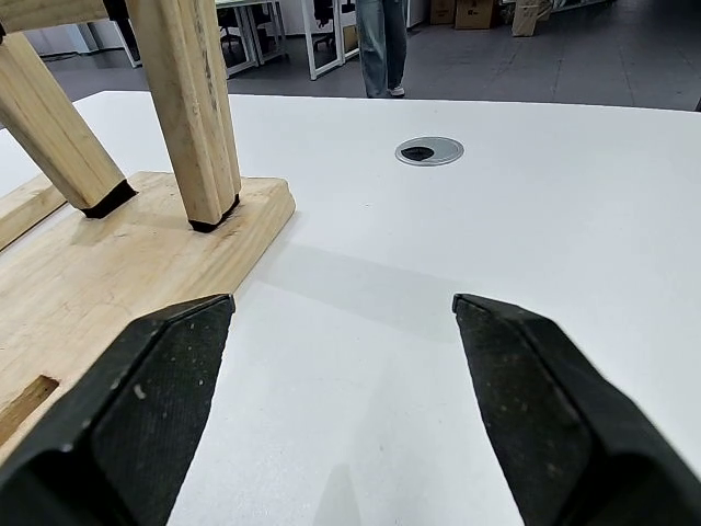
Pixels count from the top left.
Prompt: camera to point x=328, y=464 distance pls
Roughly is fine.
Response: 6 in

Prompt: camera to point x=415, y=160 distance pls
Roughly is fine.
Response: 13 in

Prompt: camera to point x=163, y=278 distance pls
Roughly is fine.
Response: 8 in

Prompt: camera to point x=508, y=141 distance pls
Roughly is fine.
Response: 13 in

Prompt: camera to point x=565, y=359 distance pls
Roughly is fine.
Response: 2 in

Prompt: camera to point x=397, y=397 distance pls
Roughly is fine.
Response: 7 in

